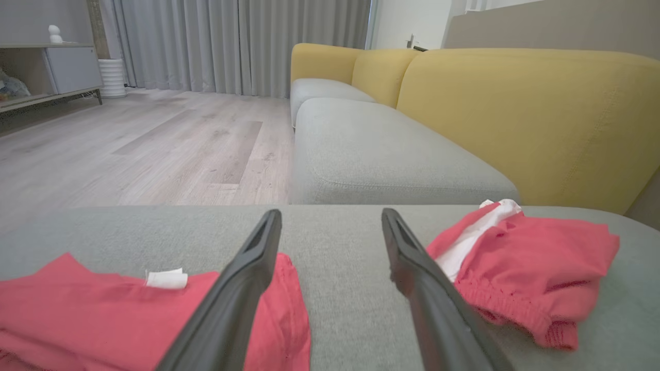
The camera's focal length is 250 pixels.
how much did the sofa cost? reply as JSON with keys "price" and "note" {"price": null, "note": "can't tell the price from a photo"}
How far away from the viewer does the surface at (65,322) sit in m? About 0.15 m.
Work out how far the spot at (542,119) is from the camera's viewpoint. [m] About 0.64 m.
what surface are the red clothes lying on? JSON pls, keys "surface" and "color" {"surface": "upholstered seat", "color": "grey"}
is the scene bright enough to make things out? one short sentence Yes, the room is brightly and evenly lit.
